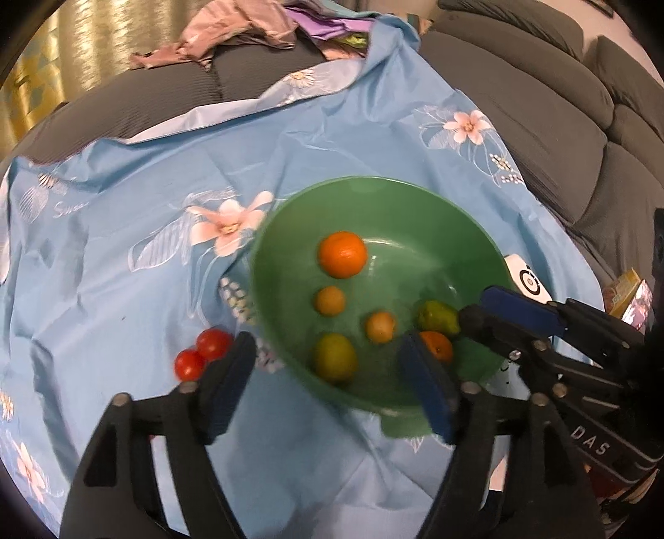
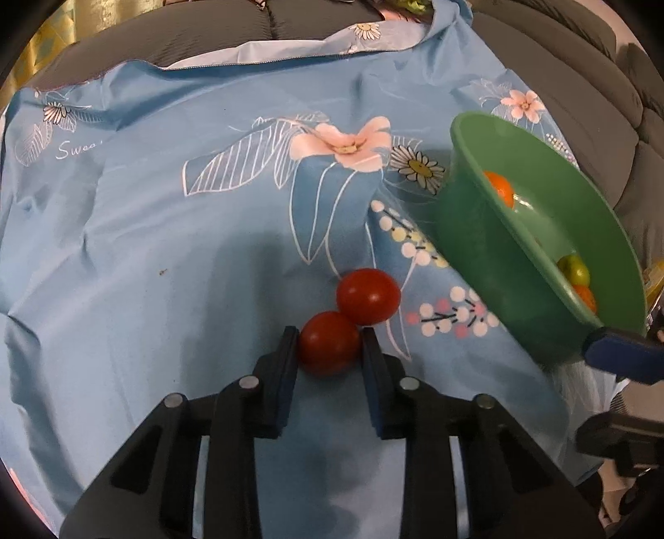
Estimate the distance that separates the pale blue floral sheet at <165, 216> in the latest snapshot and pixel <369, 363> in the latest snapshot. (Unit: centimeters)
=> 15.1 cm
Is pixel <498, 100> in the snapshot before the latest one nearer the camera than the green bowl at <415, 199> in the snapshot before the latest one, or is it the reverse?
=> The green bowl at <415, 199> in the snapshot before the latest one
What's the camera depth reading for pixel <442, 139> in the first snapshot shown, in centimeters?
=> 48.7 cm
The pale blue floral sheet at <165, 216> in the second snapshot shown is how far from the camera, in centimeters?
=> 13.9 cm
